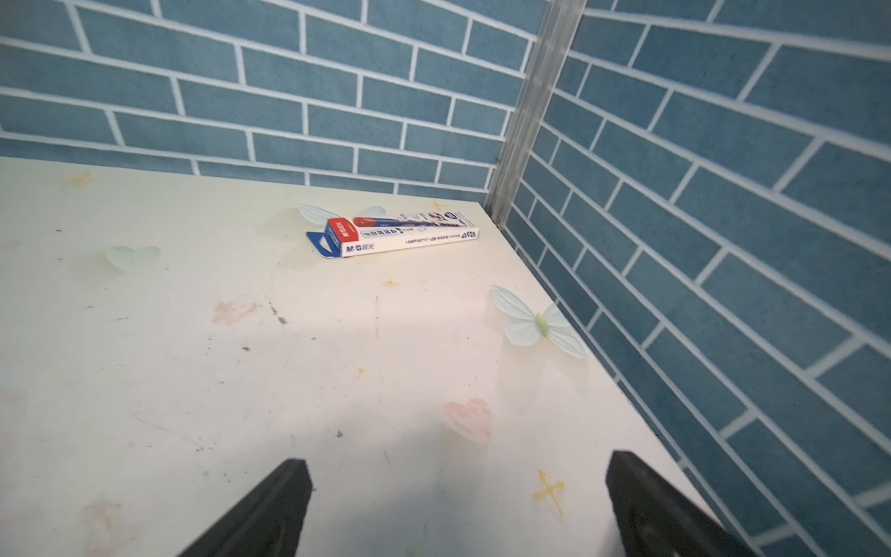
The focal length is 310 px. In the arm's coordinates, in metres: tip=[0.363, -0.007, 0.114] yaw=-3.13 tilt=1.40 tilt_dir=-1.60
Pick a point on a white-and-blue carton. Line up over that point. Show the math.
White-and-blue carton: pixel (393, 233)
Going straight down, the gripper lands: below the picture
Gap right in the picture ≈ -0.047 m
Gap up in the picture ≈ 0.269 m
Picture right, in the arm's axes = (cos(yaw), sin(yaw)) = (cos(-3.13), sin(-3.13)) = (-1.000, -0.012)
Picture up, in the arm's axes = (-sin(yaw), cos(yaw)) = (0.012, -1.000)
Move = gap right · picture right + gap up · picture up = -0.047 · (-1.000, -0.012) + 0.269 · (0.012, -1.000) = (0.050, -0.268) m
Target = tip + move = (0.363, -0.007) + (0.050, -0.268) = (0.413, -0.275) m
Length of the move = √(0.050² + (-0.268)²) = 0.273 m
Lined up to begin with (within 0.02 m)? 0.273 ≥ 0.02, so no
